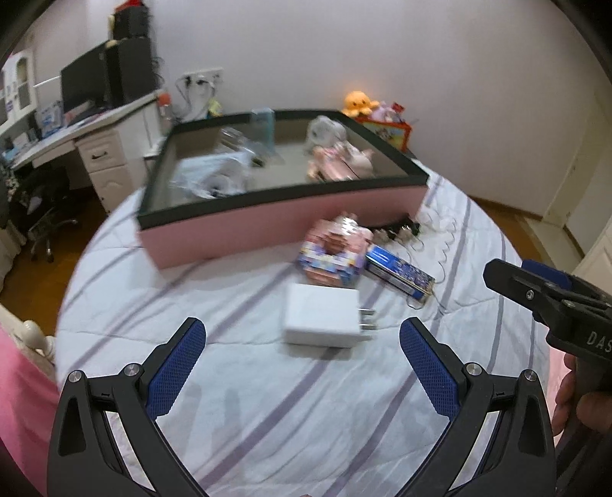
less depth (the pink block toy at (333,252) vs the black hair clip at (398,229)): pink block toy
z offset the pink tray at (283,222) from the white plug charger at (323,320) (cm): 5.0
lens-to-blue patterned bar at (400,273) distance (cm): 18.3
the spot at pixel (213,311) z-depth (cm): 16.1
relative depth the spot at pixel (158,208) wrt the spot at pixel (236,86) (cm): -86.0
